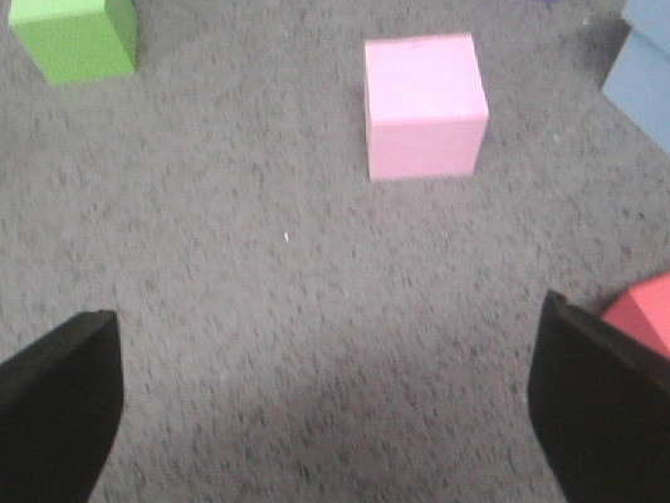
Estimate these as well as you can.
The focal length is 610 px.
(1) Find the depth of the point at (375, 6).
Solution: 441 millimetres or so.
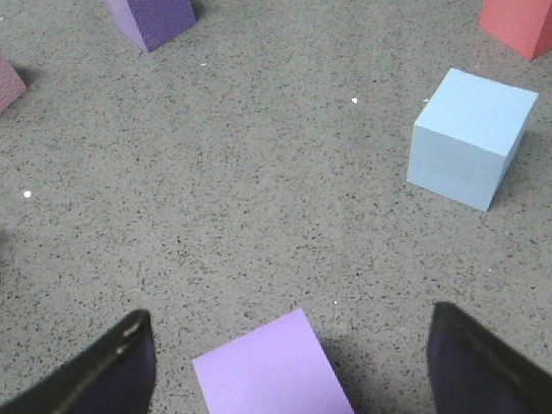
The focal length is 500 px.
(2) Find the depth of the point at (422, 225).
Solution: 348 millimetres or so.
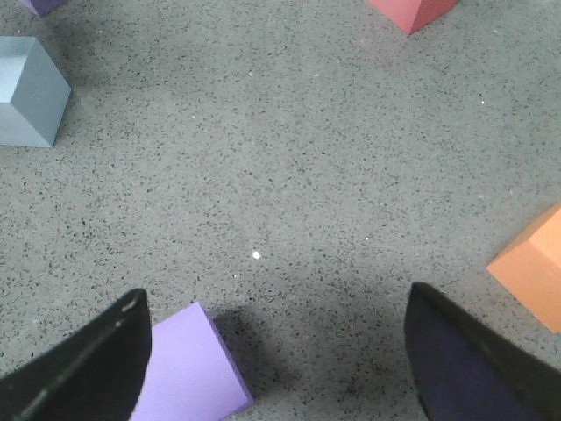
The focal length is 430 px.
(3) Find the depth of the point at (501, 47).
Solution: 403 millimetres or so.
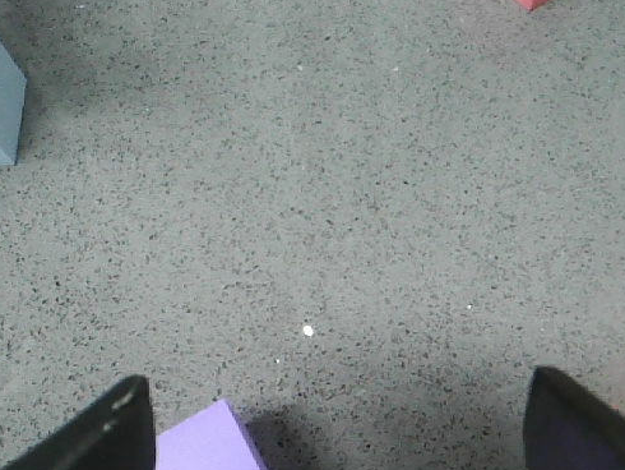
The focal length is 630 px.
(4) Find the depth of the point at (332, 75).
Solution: 389 millimetres or so.
